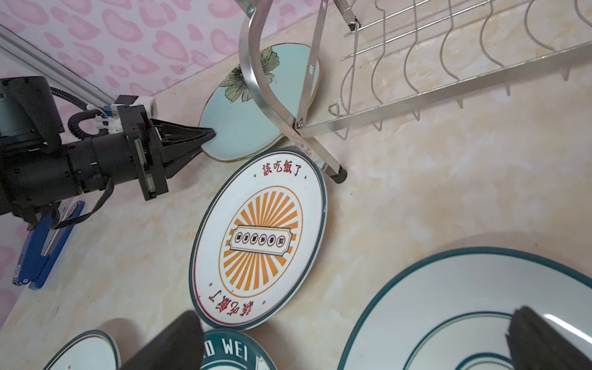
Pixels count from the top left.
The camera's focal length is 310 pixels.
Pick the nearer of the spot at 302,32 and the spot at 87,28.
the spot at 302,32
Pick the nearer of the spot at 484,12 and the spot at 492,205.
the spot at 492,205
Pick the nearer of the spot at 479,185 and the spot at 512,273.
the spot at 512,273
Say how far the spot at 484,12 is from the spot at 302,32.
29.7 centimetres
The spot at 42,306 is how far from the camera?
60.2 centimetres
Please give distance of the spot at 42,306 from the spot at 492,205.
68.3 centimetres
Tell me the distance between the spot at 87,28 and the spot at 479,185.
79.4 centimetres
